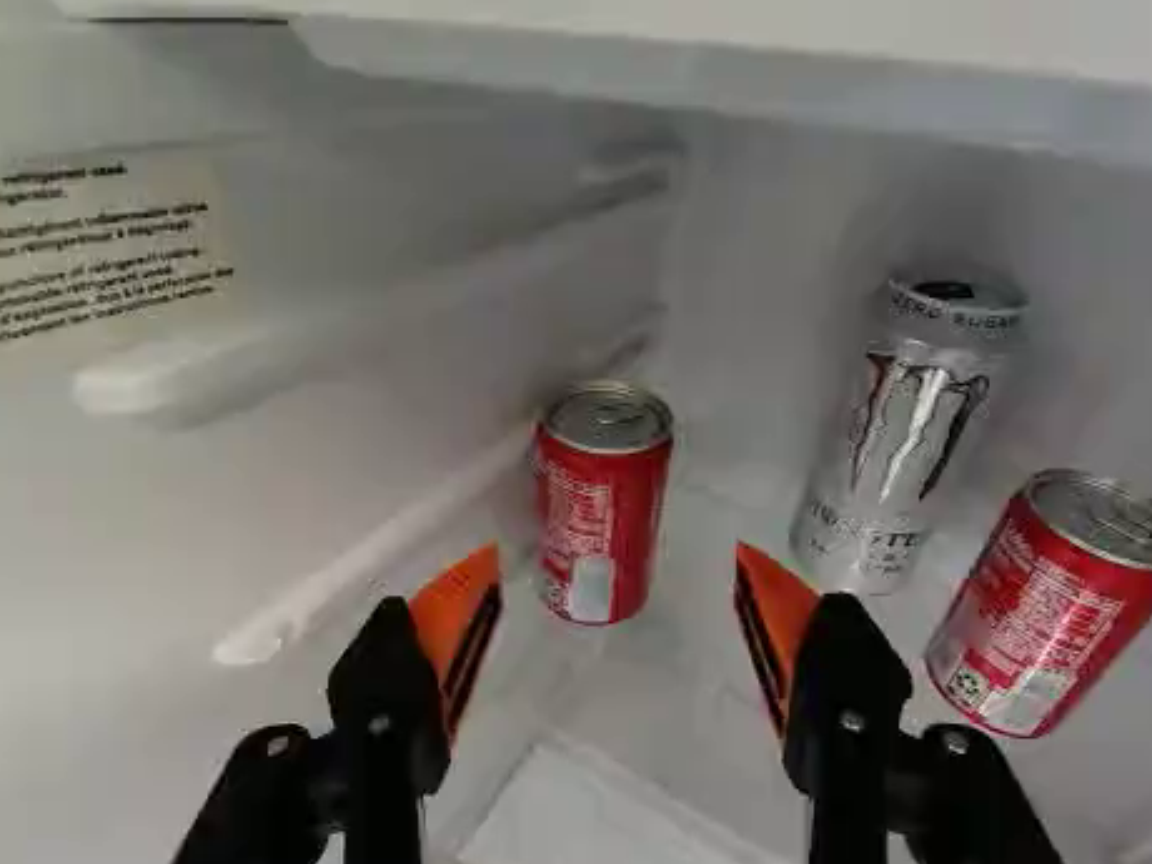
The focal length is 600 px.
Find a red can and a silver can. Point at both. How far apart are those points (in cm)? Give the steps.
Red can: at (607, 522), depth ≈ 24.3 cm
Silver can: at (890, 447), depth ≈ 25.6 cm
Gap across the image ≈ 12.4 cm
Depth gap = 25.6 − 24.3 = 1.3 cm
Straight-line distance = √(gap across the image² + depth gap²) = √(12.4² + 1.3²) = 12.5 cm
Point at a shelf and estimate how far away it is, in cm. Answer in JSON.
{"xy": [790, 1], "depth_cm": 5.1}
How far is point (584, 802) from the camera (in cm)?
37.7
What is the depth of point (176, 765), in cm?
16.6
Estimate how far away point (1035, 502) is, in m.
0.221
